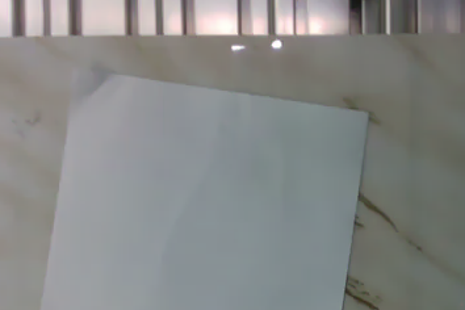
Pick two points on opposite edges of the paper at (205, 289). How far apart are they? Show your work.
True size ≈ 20.8 cm
Endpoints: (48, 266), (340, 309)
Apparent size = √((340 - 48)² + (309 - 266)²) = 295 px
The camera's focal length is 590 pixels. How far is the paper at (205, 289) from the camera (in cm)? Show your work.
Distance from the camera = focal length × true size / apparent size = 590 × 20.8 / 295 = 41.6 cm
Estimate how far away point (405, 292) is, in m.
0.423
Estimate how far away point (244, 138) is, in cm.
42.1
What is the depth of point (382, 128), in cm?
42.3
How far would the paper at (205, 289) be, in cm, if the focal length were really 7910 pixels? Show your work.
Distance from the camera = focal length × true size / apparent size = 7910 × 20.8 / 295 = 557.7 cm
